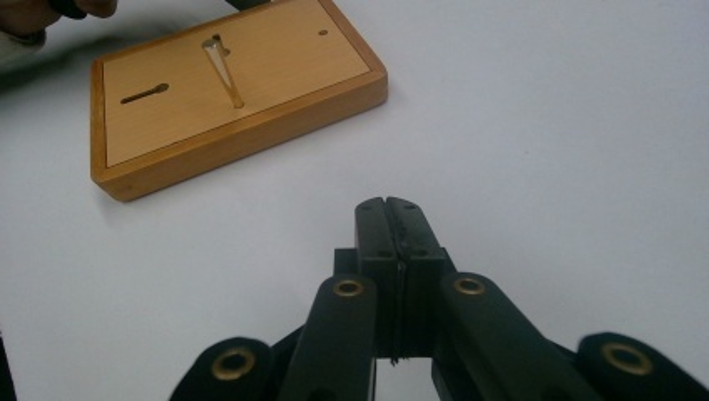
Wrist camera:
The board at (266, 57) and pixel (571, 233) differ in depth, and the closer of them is pixel (571, 233).
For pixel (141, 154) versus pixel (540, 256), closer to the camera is pixel (540, 256).
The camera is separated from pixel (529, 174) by 18.8 centimetres.
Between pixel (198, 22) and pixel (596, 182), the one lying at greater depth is pixel (198, 22).
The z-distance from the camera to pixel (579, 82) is 22.1 centimetres.
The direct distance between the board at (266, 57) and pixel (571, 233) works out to 19.7 centimetres.
